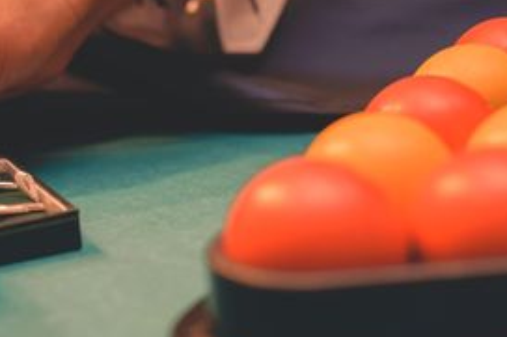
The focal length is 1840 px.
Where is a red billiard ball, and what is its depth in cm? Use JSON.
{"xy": [314, 220], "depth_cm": 54.3}
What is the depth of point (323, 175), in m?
0.555
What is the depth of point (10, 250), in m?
0.662
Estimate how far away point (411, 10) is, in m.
0.908
